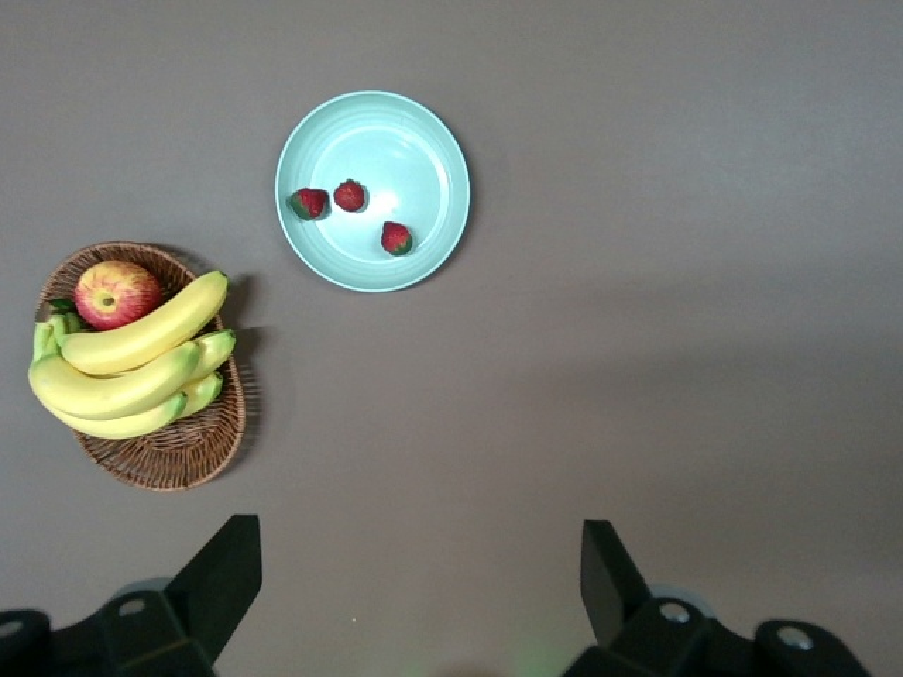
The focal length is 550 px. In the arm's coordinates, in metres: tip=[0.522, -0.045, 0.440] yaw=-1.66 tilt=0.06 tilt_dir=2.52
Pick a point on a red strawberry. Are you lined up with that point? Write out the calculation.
Red strawberry: at (397, 239)
Spot straight below the gripper: (459, 343)
Gap right in the picture ≈ -0.059 m
Gap up in the picture ≈ 0.113 m
Picture right, in the arm's axes = (cos(yaw), sin(yaw)) = (cos(-1.66), sin(-1.66)) = (-0.089, -0.996)
Picture up, in the arm's axes = (-sin(yaw), cos(yaw)) = (0.996, -0.089)
Move = gap right × picture right + gap up × picture up = -0.059 × (-0.089, -0.996) + 0.113 × (0.996, -0.089) = (0.118, 0.049) m
Goal = tip + move = (0.522, -0.045) + (0.118, 0.049) = (0.640, 0.004) m
Distance to move = √(0.118² + 0.049²) = 0.128 m
Lined up (within 0.02 m)? 0.128 ≥ 0.02, so no
